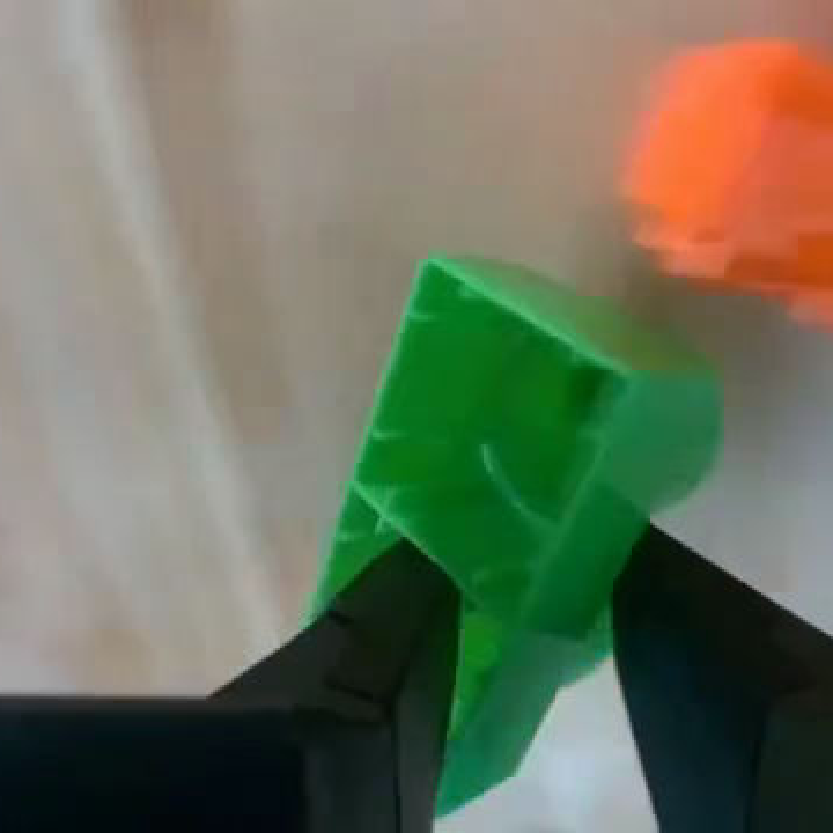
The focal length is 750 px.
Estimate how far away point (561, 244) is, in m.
0.108
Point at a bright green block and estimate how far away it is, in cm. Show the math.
Position in the image: (540, 438)
Opposite edges: (350, 490), (613, 588)
Size in the image = sqrt((613 - 350)^2 + (588 - 490)^2) = 281 px
Physical size ≈ 3.4 cm
Depth = focal length * physical size / size in the image = 750 * 3.4 / 281 = 9.1 cm
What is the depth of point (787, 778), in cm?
5.8
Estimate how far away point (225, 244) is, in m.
0.109
